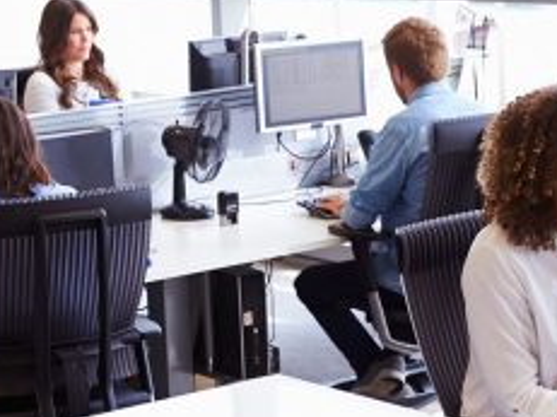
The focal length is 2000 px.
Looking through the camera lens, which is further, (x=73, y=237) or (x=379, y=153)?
(x=379, y=153)

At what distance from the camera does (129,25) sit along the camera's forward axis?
9654 millimetres

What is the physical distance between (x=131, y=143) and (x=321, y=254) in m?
0.79

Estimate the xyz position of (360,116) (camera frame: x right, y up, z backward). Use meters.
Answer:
(0.27, 0.31, -6.66)

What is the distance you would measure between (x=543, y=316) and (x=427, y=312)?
38 cm

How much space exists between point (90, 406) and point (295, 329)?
2581 millimetres

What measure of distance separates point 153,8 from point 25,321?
509 centimetres

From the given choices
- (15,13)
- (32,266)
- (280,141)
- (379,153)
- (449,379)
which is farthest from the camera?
(15,13)

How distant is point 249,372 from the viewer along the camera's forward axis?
577 centimetres

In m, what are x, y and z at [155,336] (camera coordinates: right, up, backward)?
(-0.32, -0.33, -5.19)

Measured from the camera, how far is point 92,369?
469 centimetres

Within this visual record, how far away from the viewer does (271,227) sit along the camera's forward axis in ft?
19.5

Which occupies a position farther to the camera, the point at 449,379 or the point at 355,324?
the point at 355,324

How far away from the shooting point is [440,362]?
3.73 meters

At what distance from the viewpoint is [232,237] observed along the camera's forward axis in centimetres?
582

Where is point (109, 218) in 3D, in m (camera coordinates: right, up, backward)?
(-0.39, -0.02, -4.57)

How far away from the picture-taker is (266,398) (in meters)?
3.01

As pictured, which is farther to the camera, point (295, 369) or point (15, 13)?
point (15, 13)

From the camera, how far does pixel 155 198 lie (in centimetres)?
619

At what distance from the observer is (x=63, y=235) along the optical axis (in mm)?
4518

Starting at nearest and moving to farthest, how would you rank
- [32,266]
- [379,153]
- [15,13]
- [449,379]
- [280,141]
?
[449,379]
[32,266]
[379,153]
[280,141]
[15,13]

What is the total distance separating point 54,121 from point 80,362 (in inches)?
54.3

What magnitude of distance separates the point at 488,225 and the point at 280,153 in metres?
3.16
